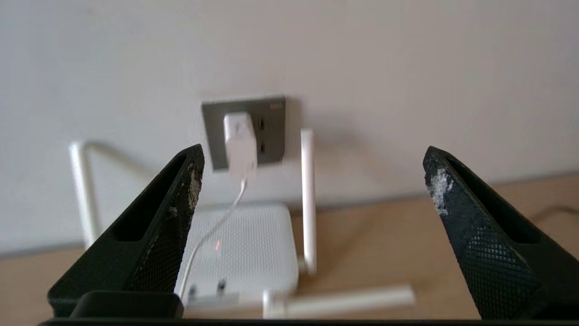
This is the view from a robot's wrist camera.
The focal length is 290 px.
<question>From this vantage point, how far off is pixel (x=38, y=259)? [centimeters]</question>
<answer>Depth: 38.9cm.</answer>
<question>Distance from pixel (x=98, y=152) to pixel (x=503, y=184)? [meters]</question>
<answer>Just about 0.571m.</answer>
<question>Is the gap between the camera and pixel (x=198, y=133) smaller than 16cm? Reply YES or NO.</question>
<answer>NO</answer>
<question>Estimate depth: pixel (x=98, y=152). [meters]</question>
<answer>I'd say 0.293m.</answer>
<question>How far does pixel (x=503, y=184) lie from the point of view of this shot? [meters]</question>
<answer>Depth: 0.478m.</answer>
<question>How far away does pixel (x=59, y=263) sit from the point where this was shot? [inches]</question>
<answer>Close to 15.2in.</answer>
